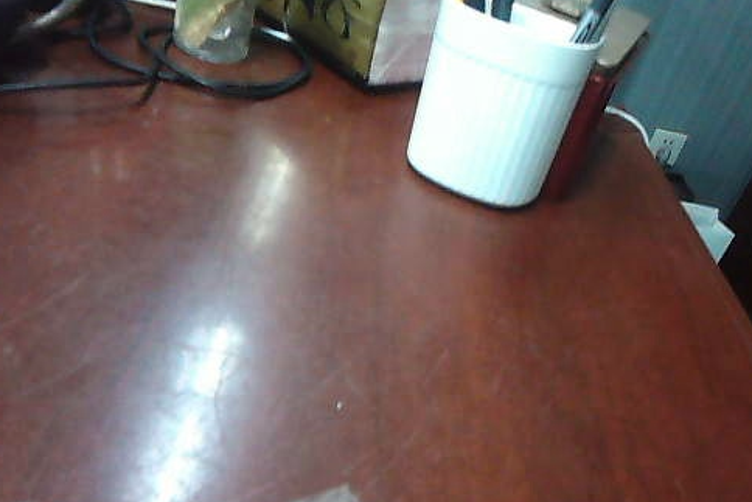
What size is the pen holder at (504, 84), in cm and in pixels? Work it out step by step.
Actual span ≈ 12.4 cm
Opposite edges: (463, 195), (526, 6)
Span in pixels = √((526 - 463)² + (195 - 6)²) = 199 px
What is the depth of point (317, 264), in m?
0.33
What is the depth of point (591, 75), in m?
0.39
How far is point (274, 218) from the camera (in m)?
0.35
